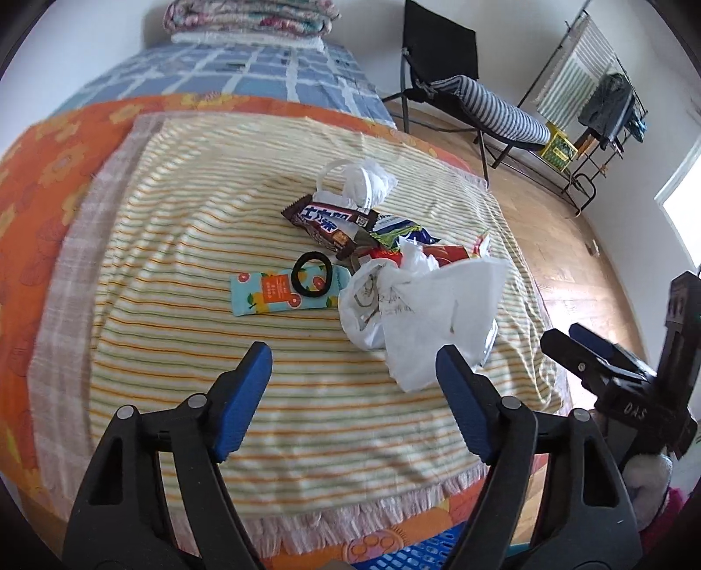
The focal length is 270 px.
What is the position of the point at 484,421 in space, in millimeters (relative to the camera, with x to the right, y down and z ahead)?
(39, 43, 65)

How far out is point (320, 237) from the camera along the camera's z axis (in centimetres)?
23.5

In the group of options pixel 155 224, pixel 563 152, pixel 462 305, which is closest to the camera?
pixel 462 305

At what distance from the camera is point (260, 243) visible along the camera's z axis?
23.1cm

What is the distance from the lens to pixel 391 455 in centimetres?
17.6

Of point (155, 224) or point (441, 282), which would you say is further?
point (155, 224)

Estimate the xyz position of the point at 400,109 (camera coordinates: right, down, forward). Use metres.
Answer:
(0.309, -1.073, 1.472)

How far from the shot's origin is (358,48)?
1186 mm

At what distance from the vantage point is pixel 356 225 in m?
0.23

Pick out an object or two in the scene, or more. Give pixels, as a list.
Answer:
- black ring (312,275)
- bed (40,184)

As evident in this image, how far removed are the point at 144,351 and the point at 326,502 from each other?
0.17m

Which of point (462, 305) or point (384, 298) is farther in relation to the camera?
point (384, 298)

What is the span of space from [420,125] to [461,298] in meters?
1.64

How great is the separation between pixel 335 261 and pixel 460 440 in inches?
8.11

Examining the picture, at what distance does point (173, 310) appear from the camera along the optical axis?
6.84 inches

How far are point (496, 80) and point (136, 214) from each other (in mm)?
2037

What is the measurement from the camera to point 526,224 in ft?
4.06

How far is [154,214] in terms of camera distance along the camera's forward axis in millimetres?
203
